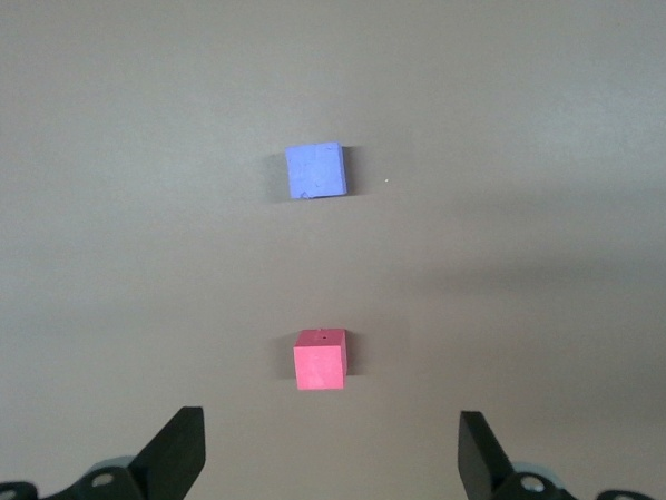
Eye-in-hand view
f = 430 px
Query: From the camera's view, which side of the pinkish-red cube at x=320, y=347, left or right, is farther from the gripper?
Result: left
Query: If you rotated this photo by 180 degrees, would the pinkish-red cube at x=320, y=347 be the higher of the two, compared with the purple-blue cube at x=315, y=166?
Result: yes
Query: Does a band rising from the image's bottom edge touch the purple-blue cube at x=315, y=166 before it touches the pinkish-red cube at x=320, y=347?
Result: no
